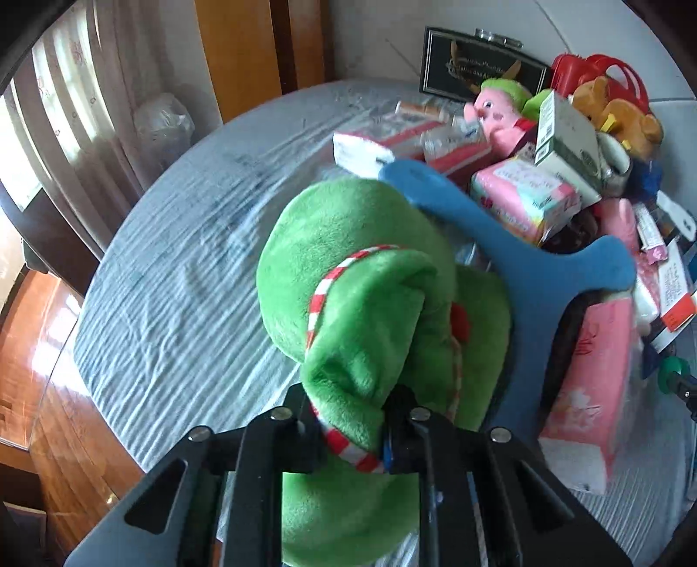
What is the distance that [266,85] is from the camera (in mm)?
545

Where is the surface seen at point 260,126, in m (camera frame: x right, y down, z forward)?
(-0.146, -0.279, 0.365)

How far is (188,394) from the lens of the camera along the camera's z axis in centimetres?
15.7

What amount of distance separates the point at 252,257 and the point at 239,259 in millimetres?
12

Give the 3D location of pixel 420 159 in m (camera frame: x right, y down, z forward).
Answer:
(0.068, -0.130, 0.228)

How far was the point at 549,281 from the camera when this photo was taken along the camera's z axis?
0.14 meters

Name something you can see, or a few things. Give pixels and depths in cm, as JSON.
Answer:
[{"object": "striped tablecloth", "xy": [183, 284], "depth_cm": 20.6}, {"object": "green plush toy", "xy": [349, 271], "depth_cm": 10.1}, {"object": "flat blue board", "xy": [523, 271], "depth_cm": 14.5}]

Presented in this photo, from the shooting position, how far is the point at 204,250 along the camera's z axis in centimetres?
22.4

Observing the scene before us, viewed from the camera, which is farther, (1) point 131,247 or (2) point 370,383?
(1) point 131,247

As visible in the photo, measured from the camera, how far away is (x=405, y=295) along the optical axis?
0.322 ft

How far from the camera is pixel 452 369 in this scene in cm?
10.7

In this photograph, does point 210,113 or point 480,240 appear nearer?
point 480,240

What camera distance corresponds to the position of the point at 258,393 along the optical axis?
16.0cm

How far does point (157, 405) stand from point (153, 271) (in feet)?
0.44

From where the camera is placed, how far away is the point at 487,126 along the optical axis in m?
0.26

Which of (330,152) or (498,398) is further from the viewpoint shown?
(330,152)

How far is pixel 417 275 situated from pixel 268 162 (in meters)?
0.28

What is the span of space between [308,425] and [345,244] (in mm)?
75
